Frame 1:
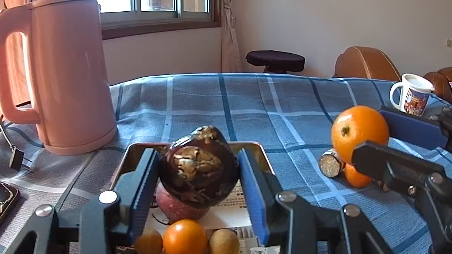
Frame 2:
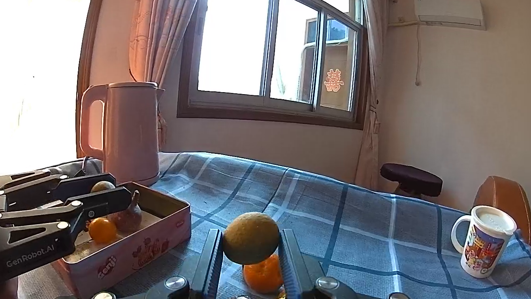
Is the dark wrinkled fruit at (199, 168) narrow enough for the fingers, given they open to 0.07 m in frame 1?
yep
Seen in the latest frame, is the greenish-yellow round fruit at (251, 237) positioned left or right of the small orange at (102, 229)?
right
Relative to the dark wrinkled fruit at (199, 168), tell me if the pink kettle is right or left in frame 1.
left
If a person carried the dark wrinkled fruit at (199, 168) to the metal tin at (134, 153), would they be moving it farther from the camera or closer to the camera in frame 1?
farther
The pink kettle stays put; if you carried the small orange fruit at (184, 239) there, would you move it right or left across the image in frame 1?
left
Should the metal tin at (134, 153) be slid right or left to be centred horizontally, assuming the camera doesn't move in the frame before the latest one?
right
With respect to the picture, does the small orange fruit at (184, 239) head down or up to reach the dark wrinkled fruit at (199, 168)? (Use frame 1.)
up
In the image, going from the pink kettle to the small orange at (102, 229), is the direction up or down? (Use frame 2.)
down
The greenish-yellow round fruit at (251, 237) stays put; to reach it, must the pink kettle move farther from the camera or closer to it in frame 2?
closer
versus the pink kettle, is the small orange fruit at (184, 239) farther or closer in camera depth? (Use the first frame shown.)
closer
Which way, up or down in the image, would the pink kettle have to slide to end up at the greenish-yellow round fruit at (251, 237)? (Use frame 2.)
down
